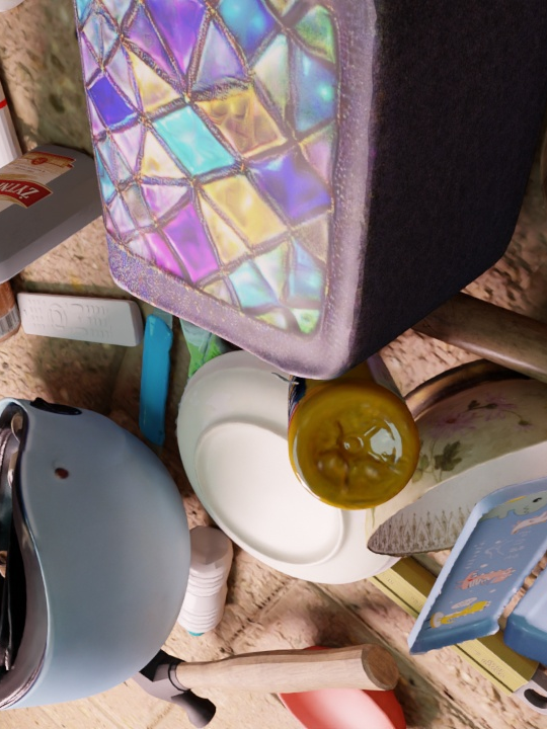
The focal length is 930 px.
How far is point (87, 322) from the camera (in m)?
0.693
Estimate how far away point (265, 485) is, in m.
0.594
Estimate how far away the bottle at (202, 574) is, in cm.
79.3
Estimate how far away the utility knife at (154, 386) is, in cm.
67.0
